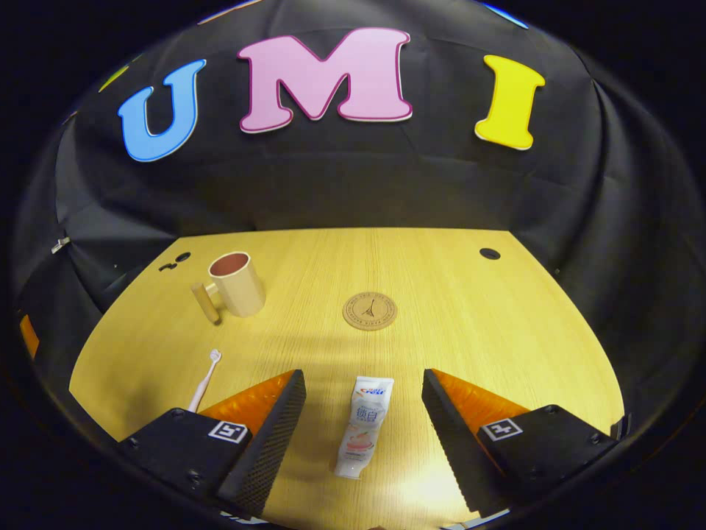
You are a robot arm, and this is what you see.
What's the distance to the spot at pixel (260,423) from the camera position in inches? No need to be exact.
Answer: 3 inches
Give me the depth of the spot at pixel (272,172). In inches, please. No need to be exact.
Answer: 20 inches
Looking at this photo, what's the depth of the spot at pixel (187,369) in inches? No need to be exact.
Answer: 10 inches
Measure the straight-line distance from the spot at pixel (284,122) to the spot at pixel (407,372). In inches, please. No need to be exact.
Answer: 22 inches
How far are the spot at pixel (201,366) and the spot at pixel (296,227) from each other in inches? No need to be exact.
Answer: 18 inches
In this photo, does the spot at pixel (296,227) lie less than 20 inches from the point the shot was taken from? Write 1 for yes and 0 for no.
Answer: 0
